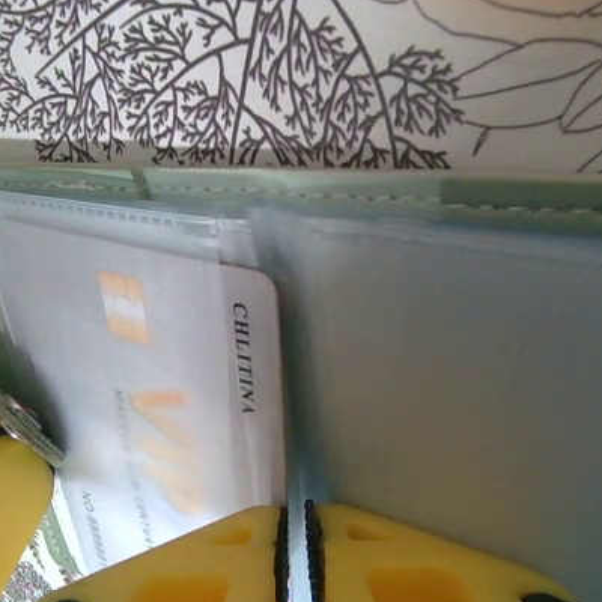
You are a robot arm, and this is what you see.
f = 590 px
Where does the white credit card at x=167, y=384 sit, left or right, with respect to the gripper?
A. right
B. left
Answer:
B
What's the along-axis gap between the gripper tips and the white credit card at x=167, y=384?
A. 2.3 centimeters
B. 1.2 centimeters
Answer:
B
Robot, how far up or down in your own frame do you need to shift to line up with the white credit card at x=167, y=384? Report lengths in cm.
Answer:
up: 2.0 centimeters
